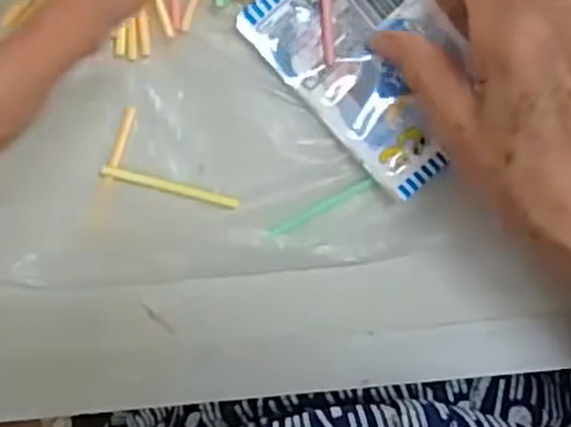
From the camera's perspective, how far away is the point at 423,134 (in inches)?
13.31

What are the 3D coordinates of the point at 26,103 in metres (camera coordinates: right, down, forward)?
(-0.074, -0.032, 0.228)

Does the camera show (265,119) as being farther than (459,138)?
Yes

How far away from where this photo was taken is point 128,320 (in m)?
0.35

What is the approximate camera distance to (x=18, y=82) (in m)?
0.22

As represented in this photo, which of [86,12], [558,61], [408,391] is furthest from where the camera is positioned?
[408,391]

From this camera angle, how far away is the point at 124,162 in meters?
0.35

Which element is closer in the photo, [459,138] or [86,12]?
[86,12]

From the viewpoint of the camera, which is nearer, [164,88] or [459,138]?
[459,138]

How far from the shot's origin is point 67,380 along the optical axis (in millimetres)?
359

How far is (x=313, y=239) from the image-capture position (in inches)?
12.73

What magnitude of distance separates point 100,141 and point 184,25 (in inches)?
2.46

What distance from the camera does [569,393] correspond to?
40.7 cm

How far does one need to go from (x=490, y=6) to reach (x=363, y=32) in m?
0.07

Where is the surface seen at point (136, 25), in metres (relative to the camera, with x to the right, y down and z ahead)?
(-0.064, -0.081, 0.340)

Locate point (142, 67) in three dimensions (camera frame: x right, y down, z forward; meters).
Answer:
(-0.062, -0.064, 0.344)

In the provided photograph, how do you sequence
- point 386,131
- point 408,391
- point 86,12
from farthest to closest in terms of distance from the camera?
1. point 408,391
2. point 386,131
3. point 86,12

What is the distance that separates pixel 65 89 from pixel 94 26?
103 mm

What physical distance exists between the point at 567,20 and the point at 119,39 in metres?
0.18

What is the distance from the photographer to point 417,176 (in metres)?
0.34

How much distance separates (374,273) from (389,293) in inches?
0.43

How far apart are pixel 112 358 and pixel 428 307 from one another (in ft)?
0.47

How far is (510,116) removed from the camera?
0.916 feet
